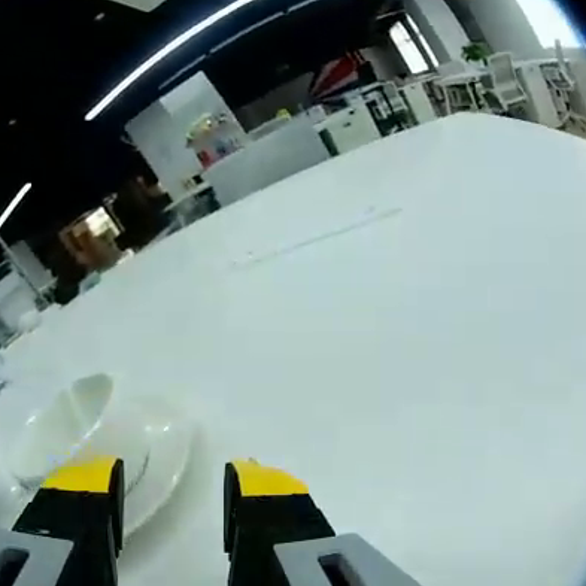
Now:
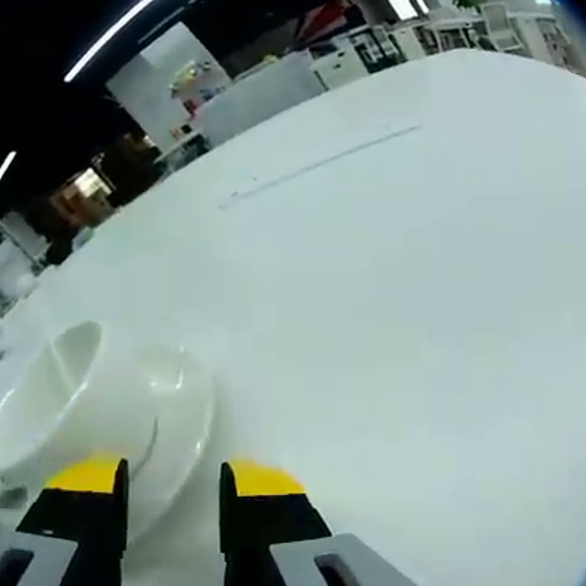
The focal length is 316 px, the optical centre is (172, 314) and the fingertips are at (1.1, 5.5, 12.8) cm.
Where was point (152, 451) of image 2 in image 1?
[144, 473]
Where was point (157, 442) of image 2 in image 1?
[147, 468]
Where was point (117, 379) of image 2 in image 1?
[118, 420]
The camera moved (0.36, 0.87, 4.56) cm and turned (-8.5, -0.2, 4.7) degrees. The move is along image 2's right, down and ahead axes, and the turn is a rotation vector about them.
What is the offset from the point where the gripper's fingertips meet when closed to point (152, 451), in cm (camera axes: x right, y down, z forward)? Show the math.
Match in image 1: (144, 473)
Lens distortion: too large to triangulate
Depth ≈ 13.6 cm
Right of the camera ≈ -0.9 cm
Down from the camera ≈ 6.3 cm
From the fingertips = (right, down, depth) - fingertips = (-0.9, 6.3, 13.6) - (1.1, 5.5, 12.8) = (-2.0, 0.8, 0.8) cm
Between the fingers? maybe
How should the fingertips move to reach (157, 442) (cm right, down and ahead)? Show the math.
Match in image 1: (147, 468)
Lens distortion: too large to triangulate
Depth ≈ 13.9 cm
Right of the camera ≈ -0.7 cm
Down from the camera ≈ 6.0 cm
From the fingertips = (right, down, depth) - fingertips = (-0.7, 6.0, 13.9) - (1.1, 5.5, 12.8) = (-1.8, 0.5, 1.1) cm
Between the fingers? maybe
